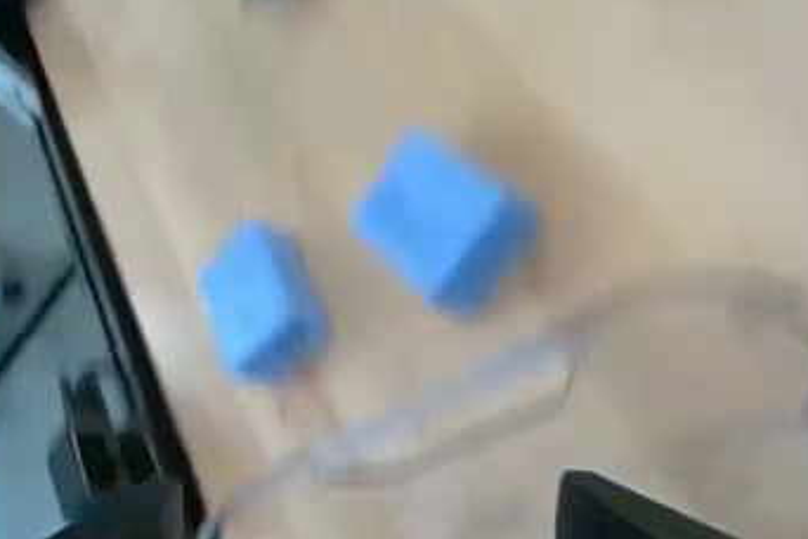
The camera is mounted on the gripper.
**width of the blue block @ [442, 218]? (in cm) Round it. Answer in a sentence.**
For the blue block @ [442, 218], the width is 6 cm.

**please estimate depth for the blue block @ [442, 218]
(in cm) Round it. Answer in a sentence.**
Relative to the camera, the blue block @ [442, 218] sits at a depth of 27 cm.

